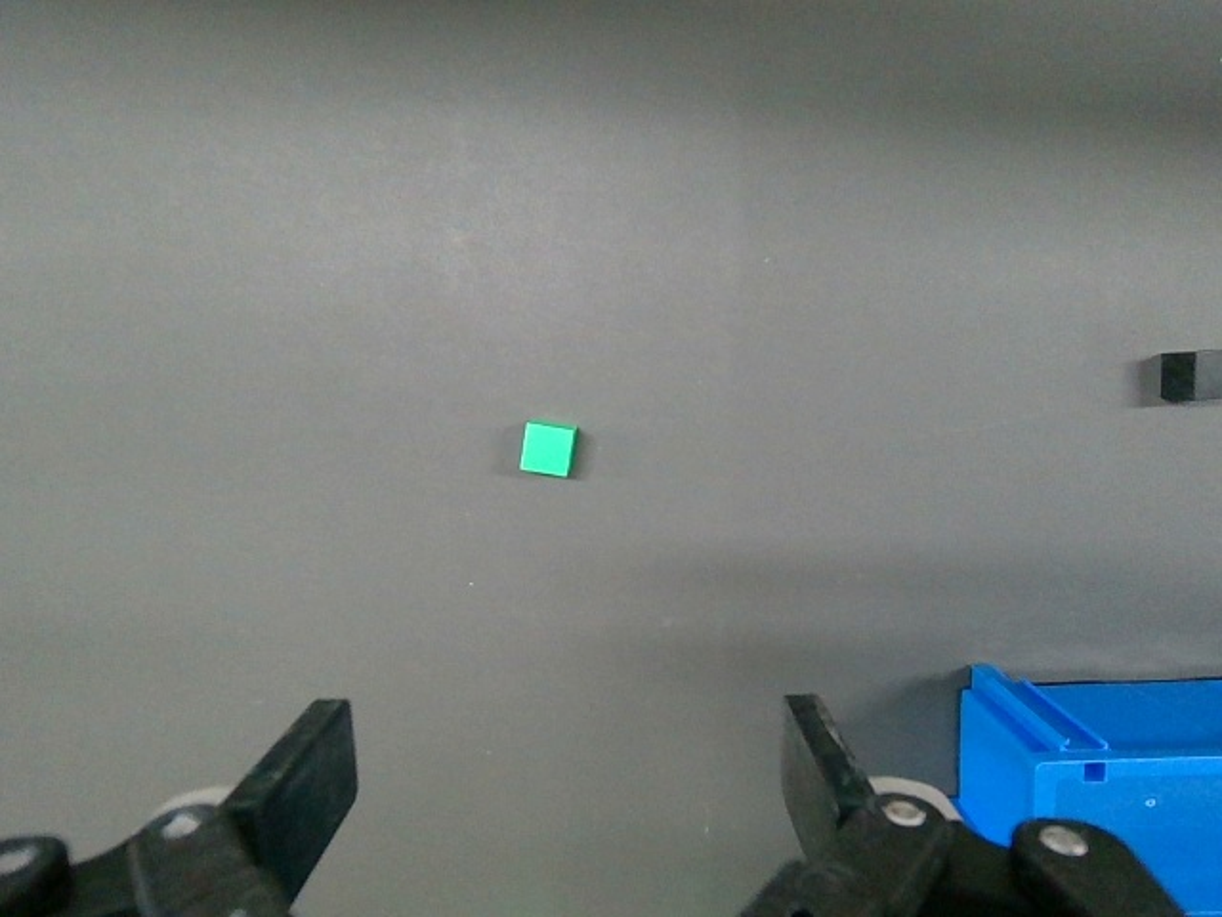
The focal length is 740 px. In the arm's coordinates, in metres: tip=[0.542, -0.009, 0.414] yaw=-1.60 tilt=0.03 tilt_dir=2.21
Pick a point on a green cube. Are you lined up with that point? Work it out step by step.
Green cube: at (548, 444)
Where the gripper would land: (618, 488)
Gap right in the picture ≈ -0.050 m
Gap up in the picture ≈ 0.038 m
Picture right, in the arm's axes = (cos(yaw), sin(yaw)) = (cos(-1.60), sin(-1.60)) = (-0.029, -1.000)
Picture up, in the arm's axes = (-sin(yaw), cos(yaw)) = (1.000, -0.029)
Move = gap right × picture right + gap up × picture up = -0.050 × (-0.029, -1.000) + 0.038 × (1.000, -0.029) = (0.039, 0.049) m
Target = tip + move = (0.542, -0.009) + (0.039, 0.049) = (0.581, 0.040) m
Distance to move = √(0.039² + 0.049²) = 0.063 m
Lined up (within 0.02 m)? 0.063 ≥ 0.02, so no
